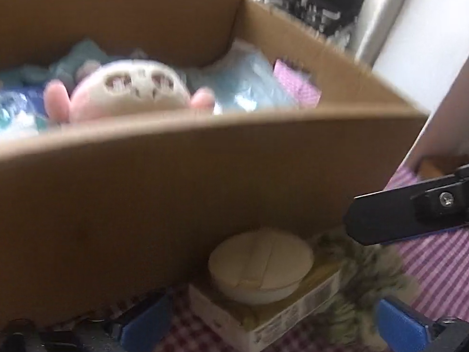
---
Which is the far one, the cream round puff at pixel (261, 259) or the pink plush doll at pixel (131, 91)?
The pink plush doll.
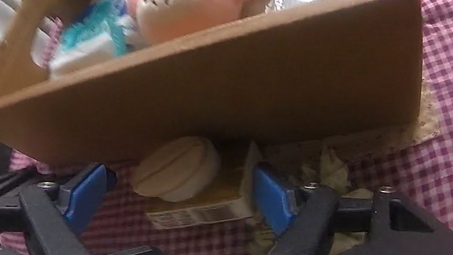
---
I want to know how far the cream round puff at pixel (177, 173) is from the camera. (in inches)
Approx. 7.8 inches.
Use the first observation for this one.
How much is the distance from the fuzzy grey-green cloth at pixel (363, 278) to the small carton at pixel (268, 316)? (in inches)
Approx. 3.6 inches.
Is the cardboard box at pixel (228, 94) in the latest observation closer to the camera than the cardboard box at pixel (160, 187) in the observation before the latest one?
No.
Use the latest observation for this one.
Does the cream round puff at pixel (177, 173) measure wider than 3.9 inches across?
No.
